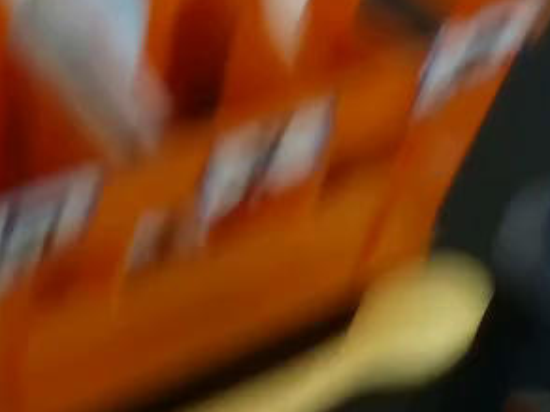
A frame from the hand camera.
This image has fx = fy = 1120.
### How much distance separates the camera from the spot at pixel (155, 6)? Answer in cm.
Looks like 35 cm.

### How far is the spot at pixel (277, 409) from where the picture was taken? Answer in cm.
Somewhere near 36 cm.

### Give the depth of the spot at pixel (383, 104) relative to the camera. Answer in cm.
Looks like 32 cm.

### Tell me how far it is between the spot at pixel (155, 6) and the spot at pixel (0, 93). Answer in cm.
I'd say 6 cm.

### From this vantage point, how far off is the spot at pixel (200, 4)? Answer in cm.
That's 36 cm.

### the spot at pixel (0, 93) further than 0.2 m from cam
yep

